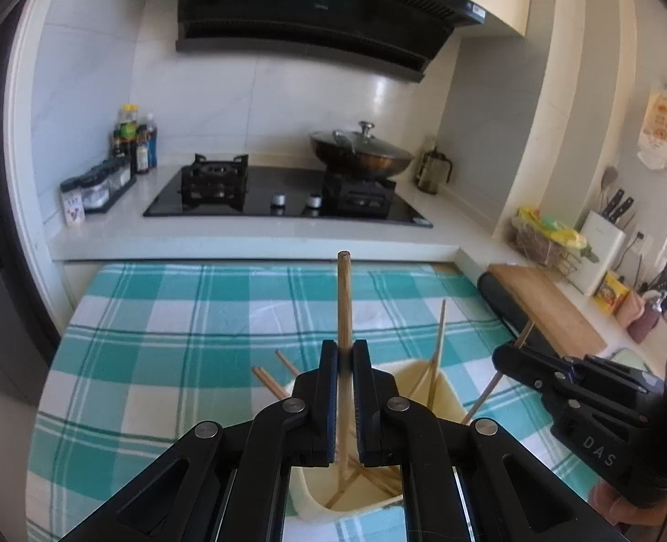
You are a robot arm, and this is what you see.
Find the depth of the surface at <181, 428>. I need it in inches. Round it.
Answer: 11 inches, roughly.
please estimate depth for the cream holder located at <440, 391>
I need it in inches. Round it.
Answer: It's about 10 inches away.
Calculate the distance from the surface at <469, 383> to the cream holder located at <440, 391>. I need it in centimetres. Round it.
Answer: I'd say 21 centimetres.
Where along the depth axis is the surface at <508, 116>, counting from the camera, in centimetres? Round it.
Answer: Around 71 centimetres.
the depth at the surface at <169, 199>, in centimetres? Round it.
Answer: The depth is 62 centimetres.
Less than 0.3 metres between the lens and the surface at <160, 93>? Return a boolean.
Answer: false
